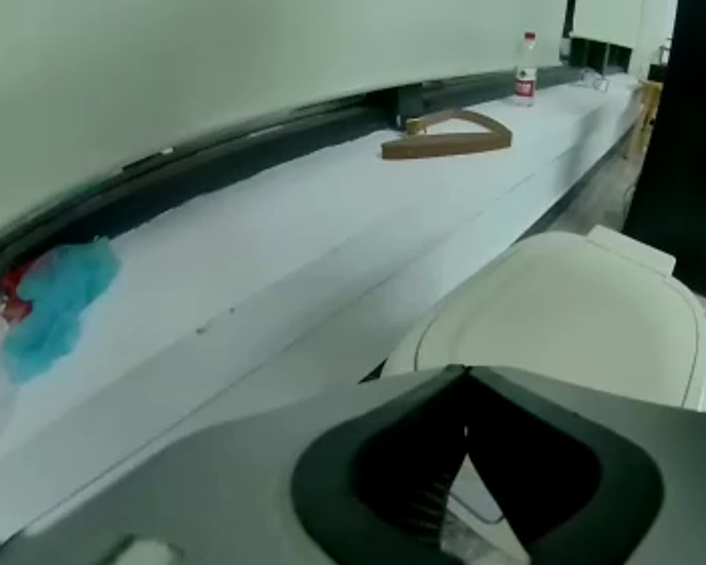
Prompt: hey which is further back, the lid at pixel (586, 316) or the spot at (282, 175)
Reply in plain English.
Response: Of the pair the lid at pixel (586, 316) and the spot at (282, 175), the one farther out is the spot at (282, 175).

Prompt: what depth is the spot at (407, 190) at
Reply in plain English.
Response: The spot at (407, 190) appears at a camera distance of 17.2 inches.

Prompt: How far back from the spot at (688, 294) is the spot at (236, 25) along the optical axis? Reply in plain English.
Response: The depth of the spot at (236, 25) exceeds that of the spot at (688, 294) by 6.2 inches.

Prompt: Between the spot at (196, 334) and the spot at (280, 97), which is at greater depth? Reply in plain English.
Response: Of the pair the spot at (196, 334) and the spot at (280, 97), the one farther out is the spot at (280, 97).

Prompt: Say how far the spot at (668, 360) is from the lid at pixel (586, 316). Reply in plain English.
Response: The vector from the spot at (668, 360) to the lid at pixel (586, 316) has a length of 3.1 inches.

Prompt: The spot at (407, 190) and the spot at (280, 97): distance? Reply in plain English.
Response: Measured in 3D, the distance from the spot at (407, 190) to the spot at (280, 97) is 9.5 inches.

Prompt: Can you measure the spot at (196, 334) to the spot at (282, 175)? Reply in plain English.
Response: The straight-line distance between the spot at (196, 334) and the spot at (282, 175) is 12.8 inches.

